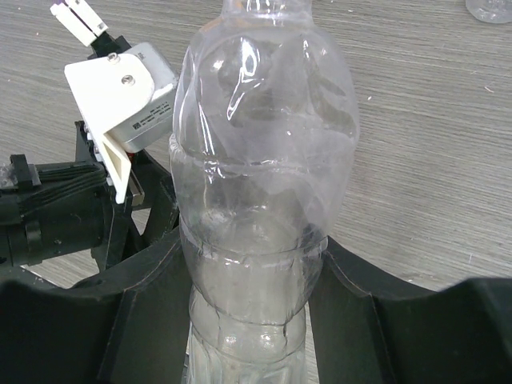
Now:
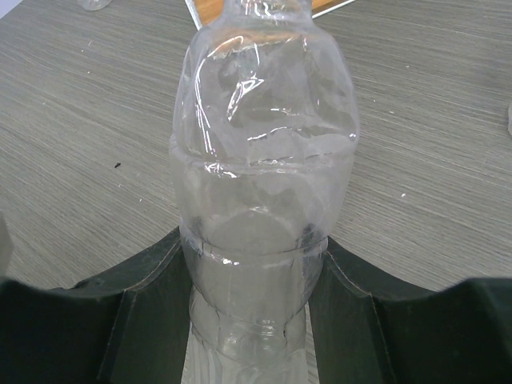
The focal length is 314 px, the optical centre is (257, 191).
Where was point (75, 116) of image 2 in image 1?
[46, 87]
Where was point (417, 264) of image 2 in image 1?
[385, 159]
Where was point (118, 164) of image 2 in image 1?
hidden
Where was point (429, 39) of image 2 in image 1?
out of view
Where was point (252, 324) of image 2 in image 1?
moved
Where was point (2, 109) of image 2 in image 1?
out of view
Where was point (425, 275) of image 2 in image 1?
[393, 167]
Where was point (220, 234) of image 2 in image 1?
moved
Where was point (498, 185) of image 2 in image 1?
[454, 68]
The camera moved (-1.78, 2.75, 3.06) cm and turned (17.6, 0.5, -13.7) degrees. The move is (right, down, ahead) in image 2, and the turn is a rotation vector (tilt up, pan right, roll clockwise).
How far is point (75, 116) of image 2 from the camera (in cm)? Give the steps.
In image 1: (46, 87)
Lens distortion: small
Without the rotation = (46, 87) rotated by (-17.6, -0.5, 13.7) degrees = (75, 142)
Disparity in y = 142 - 116 = 26 px
Pixels from centre = 142 - 191 = -49 px
Depth = (focal length * move down - pixels from centre * move ahead) / disparity = (314 * 2.75 - (-49) * 3.06) / 26 = (863.5 - (-149.94)) / 26 = 1013.44 / 26 = 39.0 cm
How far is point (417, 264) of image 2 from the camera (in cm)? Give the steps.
In image 1: (385, 159)
Lens distortion: small
Without the rotation = (385, 159) rotated by (-17.6, -0.5, 13.7) degrees = (378, 288)
Disparity in x = 378 - 417 = -39 px
Pixels from centre = 378 - 257 = 121 px
Depth = (focal length * move right - pixels from centre * move ahead) / disparity = (314 * (-1.78) - 121 * 3.06) / (-39) = (-558.92 - 370.26) / (-39) = -929.18 / (-39) = 23.8 cm
